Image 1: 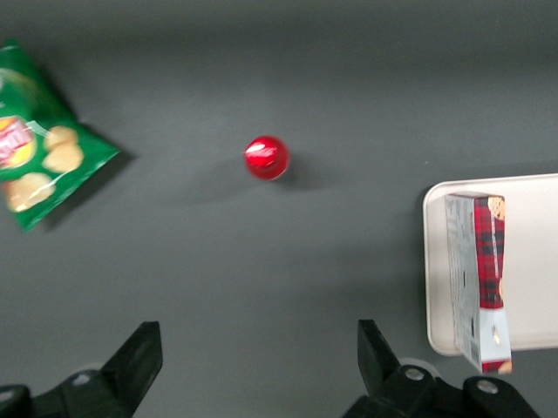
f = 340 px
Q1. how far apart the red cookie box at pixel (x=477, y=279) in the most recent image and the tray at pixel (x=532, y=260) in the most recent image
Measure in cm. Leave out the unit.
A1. 16.5

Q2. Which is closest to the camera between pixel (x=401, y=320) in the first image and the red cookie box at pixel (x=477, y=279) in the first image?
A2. red cookie box at pixel (x=477, y=279) in the first image

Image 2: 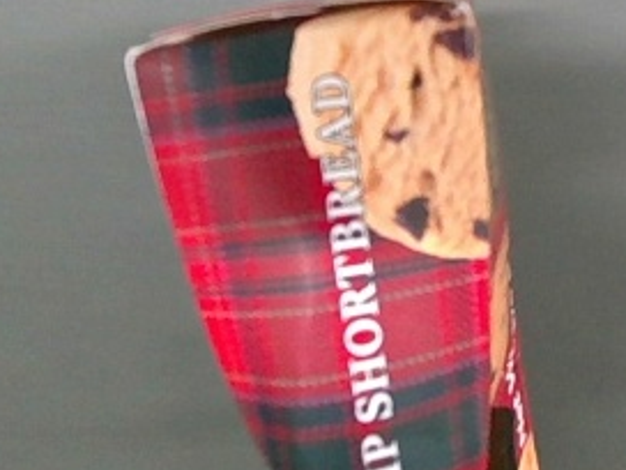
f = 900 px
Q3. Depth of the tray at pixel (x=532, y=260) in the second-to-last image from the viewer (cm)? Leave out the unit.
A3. 50.4

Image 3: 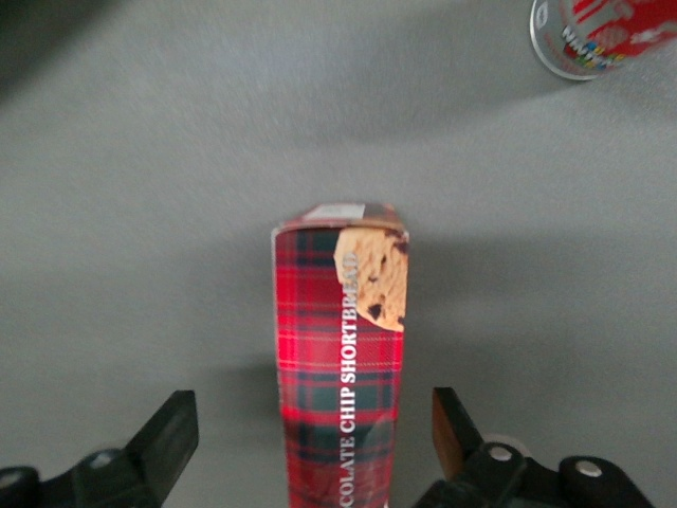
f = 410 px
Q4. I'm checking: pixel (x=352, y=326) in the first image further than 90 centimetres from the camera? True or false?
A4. false

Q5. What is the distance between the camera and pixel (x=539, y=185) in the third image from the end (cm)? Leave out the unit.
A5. 49.5

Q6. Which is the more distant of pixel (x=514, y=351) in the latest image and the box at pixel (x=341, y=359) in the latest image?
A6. pixel (x=514, y=351) in the latest image

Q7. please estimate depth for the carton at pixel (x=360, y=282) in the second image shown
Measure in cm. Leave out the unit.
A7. 10.3

